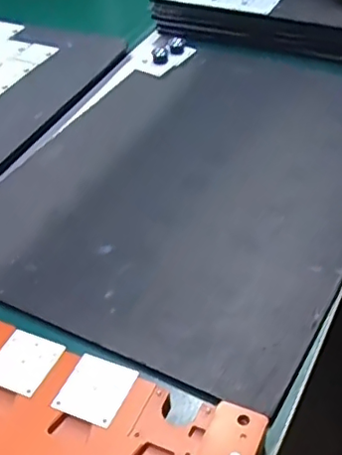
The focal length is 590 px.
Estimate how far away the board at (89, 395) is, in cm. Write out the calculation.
Edges: (111, 362), (78, 419)
True size ~ 4.6 cm
Size in the image = sqrt((111 - 78)**2 + (419 - 362)**2) = 66 px
Distance = focal length * true size / size in the image = 590 * 4.6 / 66 = 41.1 cm
